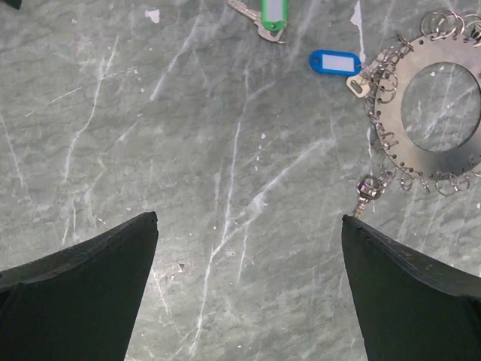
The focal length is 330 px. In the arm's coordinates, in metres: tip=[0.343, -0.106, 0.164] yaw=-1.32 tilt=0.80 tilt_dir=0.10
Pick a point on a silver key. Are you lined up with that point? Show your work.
Silver key: pixel (254, 14)
Spot straight below the gripper: (230, 185)
Error right in the image ≈ 0.020 m
Error up in the image ≈ 0.149 m
Image right, in the arm's axes = (cos(yaw), sin(yaw)) = (cos(-1.32), sin(-1.32)) = (0.248, -0.969)
Image up, in the arm's axes = (-sin(yaw), cos(yaw)) = (0.969, 0.248)
Move = error right × image right + error up × image up = 0.020 × (0.248, -0.969) + 0.149 × (0.969, 0.248) = (0.149, 0.018) m
Goal = tip + move = (0.343, -0.106) + (0.149, 0.018) = (0.492, -0.088) m
Length of the move = √(0.149² + 0.018²) = 0.150 m
Lined up (within 0.02 m)? 0.150 ≥ 0.02, so no
